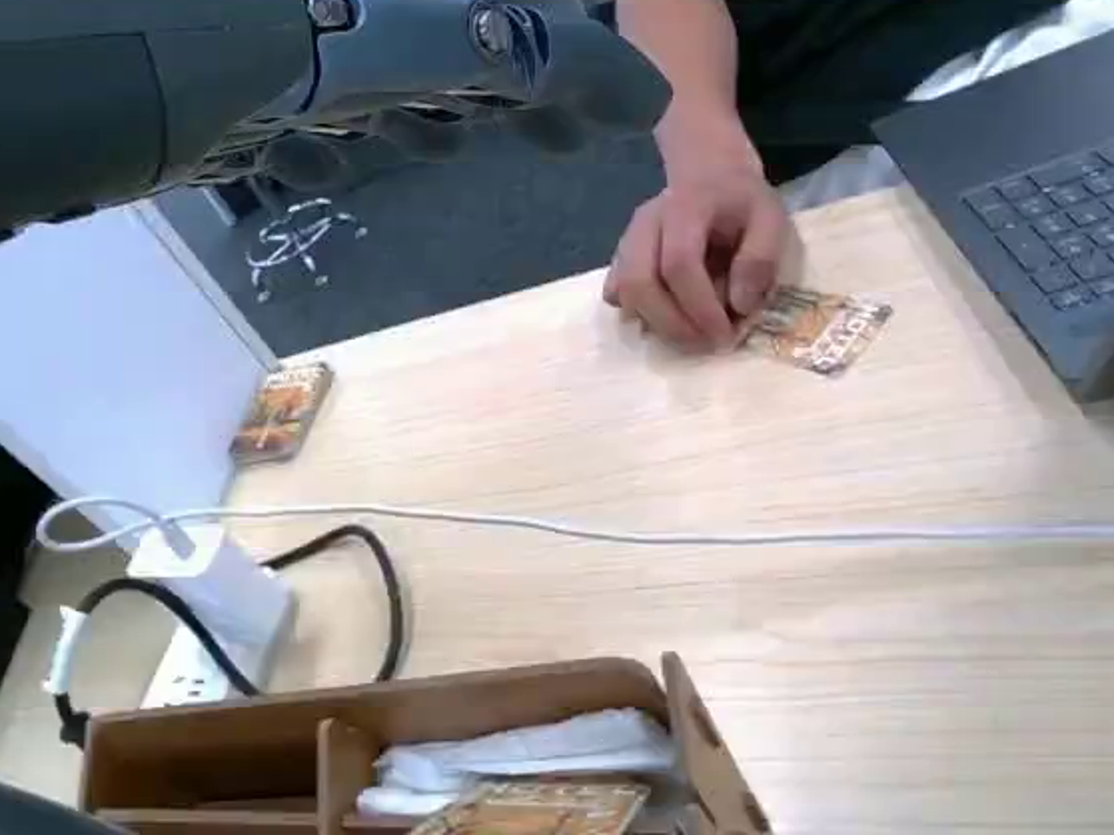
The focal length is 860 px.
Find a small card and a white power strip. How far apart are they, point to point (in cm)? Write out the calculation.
Small card: at (821, 330), depth ~ 41.9 cm
White power strip: at (188, 678), depth ~ 41.9 cm
Difference across the image ~ 35.5 cm
Depth difference = 41.9 - 41.9 = 0.0 cm
Total distance = sqrt(difference across the image**2 + depth difference**2) = sqrt(35.5**2 + 0.0**2) = 35.5 cm
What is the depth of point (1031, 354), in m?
0.356
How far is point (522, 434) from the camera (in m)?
0.467
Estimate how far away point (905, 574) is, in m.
0.318
